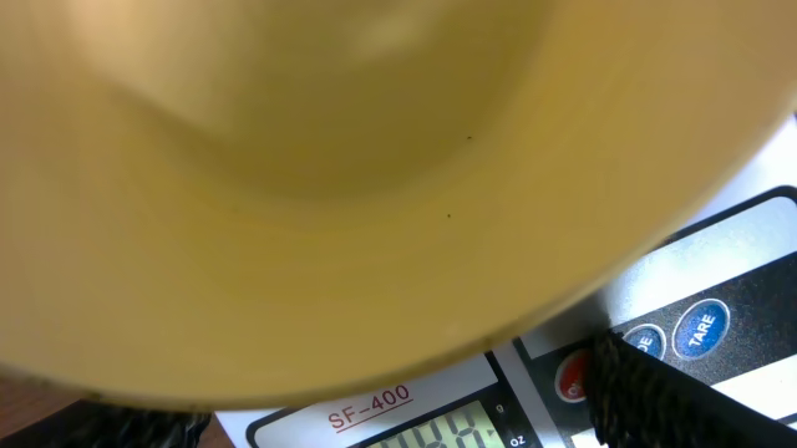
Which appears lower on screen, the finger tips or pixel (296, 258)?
the finger tips
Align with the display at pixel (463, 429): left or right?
right
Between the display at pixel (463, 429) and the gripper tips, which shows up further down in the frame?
the display at pixel (463, 429)
